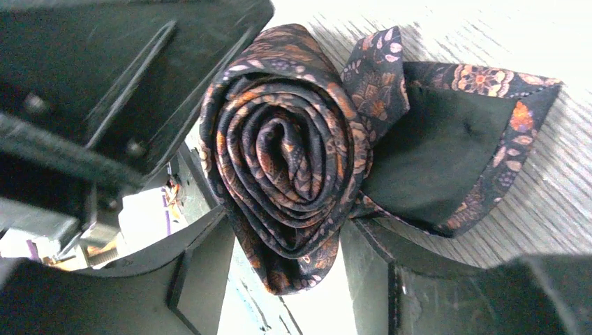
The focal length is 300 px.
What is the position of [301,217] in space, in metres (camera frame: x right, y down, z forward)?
(0.003, 0.016, 0.103)

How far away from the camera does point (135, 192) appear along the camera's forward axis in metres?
0.11

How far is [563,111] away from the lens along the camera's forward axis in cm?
7.9

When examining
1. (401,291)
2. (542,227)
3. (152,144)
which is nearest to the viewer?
(401,291)

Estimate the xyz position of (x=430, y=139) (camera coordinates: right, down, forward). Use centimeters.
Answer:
(4.6, -1.1, 10.1)

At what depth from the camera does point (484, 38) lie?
0.09 meters

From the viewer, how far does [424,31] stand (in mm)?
100

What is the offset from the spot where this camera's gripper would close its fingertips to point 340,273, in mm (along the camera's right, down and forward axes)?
(29, 38, 17)

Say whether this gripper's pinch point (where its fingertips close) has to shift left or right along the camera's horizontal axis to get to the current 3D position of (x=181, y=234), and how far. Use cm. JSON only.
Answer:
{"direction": "left", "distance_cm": 3.4}

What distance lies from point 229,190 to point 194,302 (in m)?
0.04

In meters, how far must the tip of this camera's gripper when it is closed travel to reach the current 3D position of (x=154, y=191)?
0.29

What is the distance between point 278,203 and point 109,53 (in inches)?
2.77

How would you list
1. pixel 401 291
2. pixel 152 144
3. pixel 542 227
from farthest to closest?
pixel 152 144 → pixel 542 227 → pixel 401 291

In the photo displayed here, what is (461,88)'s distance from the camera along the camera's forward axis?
94 millimetres

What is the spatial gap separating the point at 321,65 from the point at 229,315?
0.30 meters

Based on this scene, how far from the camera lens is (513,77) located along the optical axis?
3.32 inches

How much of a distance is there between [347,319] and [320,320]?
27 millimetres

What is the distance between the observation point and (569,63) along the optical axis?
7.6 centimetres

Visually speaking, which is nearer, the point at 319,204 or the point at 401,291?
the point at 401,291

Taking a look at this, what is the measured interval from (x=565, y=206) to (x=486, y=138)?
0.03 meters

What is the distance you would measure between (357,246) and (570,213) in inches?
2.45

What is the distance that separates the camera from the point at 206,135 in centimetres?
10.0

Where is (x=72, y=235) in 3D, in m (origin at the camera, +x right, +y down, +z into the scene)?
(-0.066, 0.019, 0.090)

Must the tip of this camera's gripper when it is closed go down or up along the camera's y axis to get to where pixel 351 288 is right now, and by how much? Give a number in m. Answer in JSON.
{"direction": "down", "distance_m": 0.029}

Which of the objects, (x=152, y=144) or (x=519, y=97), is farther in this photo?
(x=152, y=144)

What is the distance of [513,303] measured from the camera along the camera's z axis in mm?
38

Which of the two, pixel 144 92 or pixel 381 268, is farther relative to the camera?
pixel 144 92
